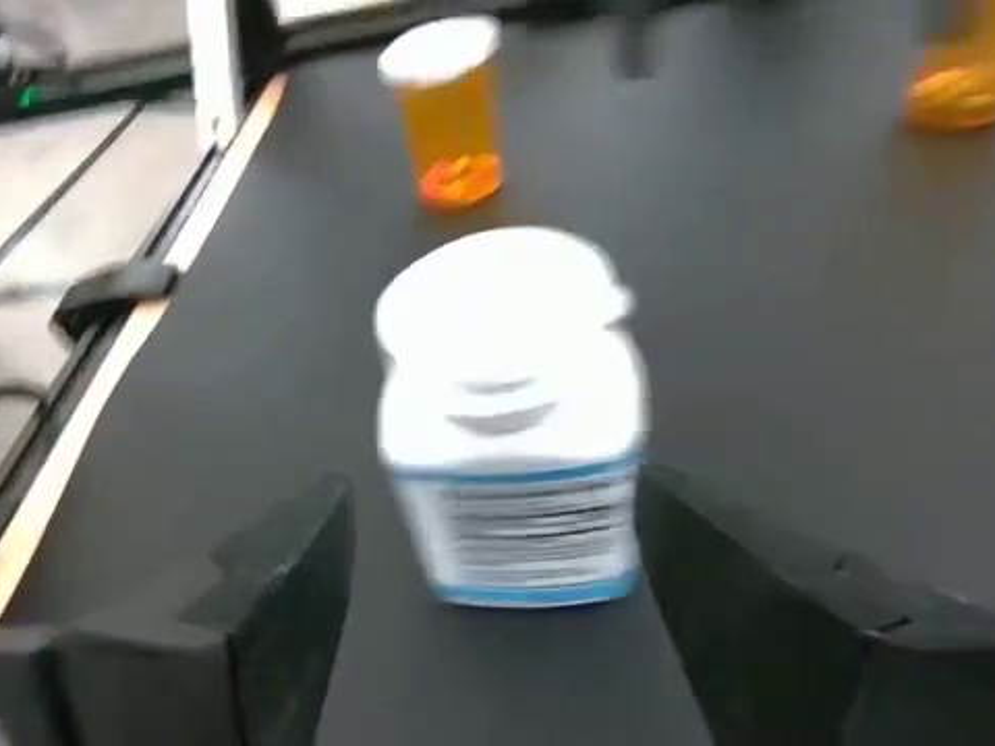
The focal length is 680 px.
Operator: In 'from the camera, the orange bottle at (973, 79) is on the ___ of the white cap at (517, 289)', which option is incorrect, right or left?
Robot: left
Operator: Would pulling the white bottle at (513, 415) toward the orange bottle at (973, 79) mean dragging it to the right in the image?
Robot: yes
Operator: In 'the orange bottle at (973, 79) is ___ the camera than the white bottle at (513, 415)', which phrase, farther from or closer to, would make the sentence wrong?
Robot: closer to
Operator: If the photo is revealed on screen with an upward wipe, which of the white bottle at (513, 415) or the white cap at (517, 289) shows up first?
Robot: the white bottle
